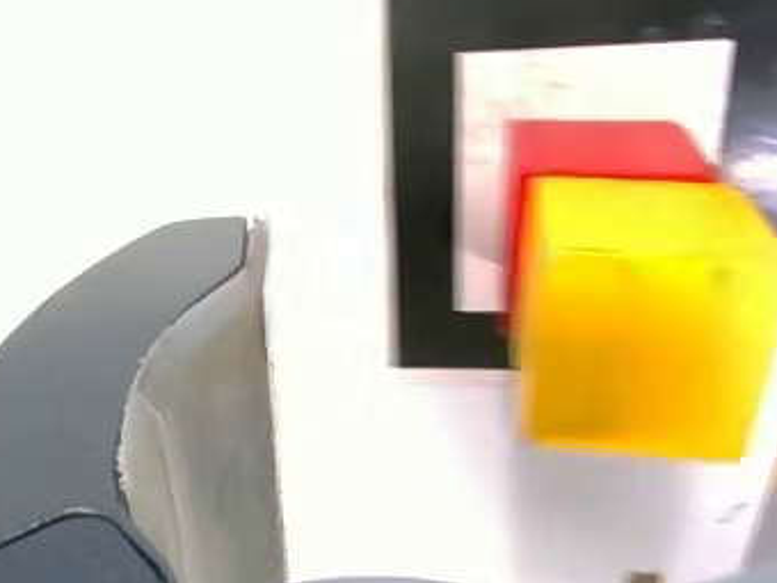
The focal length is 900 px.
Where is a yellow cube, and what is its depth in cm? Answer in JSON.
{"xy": [659, 282], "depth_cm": 15.1}
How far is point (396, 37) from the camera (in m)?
0.218
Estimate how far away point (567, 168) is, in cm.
19.0
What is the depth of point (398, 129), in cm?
22.9
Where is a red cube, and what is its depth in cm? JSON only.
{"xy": [547, 149], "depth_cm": 20.2}
